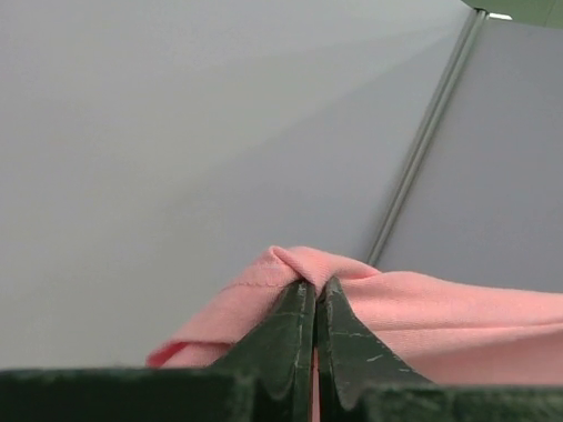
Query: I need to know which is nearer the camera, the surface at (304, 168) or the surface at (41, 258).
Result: Should be the surface at (41, 258).
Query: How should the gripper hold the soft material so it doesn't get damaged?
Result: Pinch it gently, without yanking
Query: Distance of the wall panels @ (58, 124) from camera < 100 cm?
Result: yes
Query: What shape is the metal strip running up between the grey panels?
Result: Long, straight and narrow
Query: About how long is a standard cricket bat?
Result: A full-size cricket bat is usually around 85 to 96 centimetres long.
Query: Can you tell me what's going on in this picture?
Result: A dark gripper is pinching a piece of pink fabric in front of plain grey panels with a metal strip between them.
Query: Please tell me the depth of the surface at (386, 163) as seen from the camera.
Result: Close to 113.7 cm.
